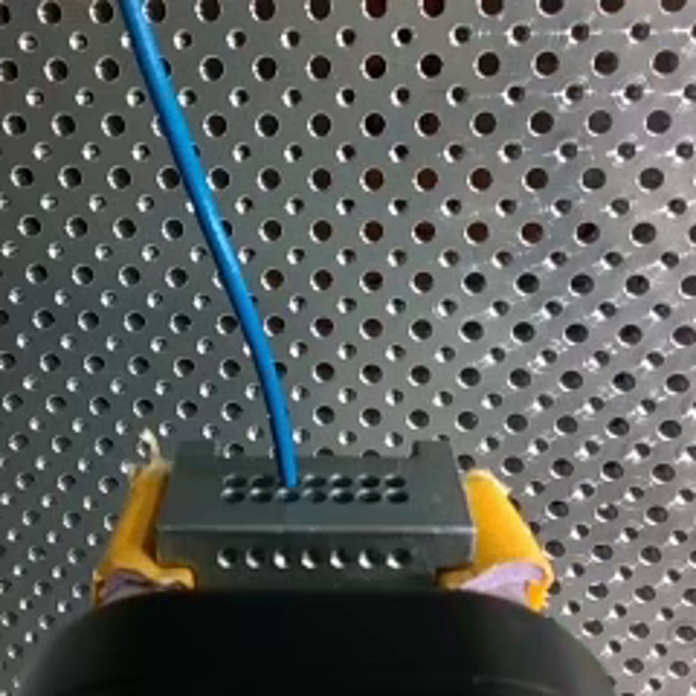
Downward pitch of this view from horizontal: 68°
